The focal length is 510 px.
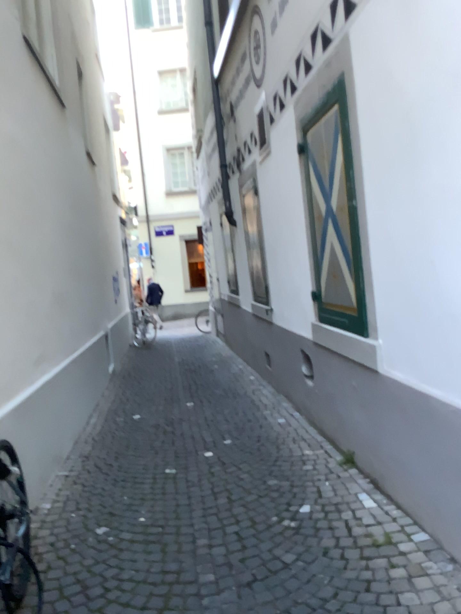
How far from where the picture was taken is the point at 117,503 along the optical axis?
3.18 m

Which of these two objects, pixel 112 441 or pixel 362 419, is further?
pixel 112 441

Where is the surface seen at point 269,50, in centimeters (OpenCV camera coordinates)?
(34, -217, 442)

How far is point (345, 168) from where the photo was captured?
2986mm

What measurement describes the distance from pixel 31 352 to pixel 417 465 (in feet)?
8.35

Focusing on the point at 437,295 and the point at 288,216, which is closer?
the point at 437,295

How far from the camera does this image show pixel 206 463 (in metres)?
3.77

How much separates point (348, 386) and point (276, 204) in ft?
6.73

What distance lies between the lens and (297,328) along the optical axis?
14.2 ft

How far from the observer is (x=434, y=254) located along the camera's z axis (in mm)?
2111

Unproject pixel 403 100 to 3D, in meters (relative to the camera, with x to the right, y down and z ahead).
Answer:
(0.75, -0.86, 2.19)

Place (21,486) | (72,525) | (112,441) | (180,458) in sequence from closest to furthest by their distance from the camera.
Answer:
(21,486) → (72,525) → (180,458) → (112,441)

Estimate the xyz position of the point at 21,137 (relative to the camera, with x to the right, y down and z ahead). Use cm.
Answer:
(-152, -120, 372)

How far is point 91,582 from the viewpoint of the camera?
2.35 meters

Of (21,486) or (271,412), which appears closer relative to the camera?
(21,486)

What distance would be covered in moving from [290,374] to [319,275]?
1445 millimetres

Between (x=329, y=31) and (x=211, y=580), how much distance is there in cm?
296

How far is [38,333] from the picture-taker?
374cm

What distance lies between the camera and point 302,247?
405cm

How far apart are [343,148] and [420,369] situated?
1364 mm

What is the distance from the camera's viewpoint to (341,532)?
2559 mm

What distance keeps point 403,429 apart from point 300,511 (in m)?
0.76

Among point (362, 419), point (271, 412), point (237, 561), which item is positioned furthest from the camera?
point (271, 412)
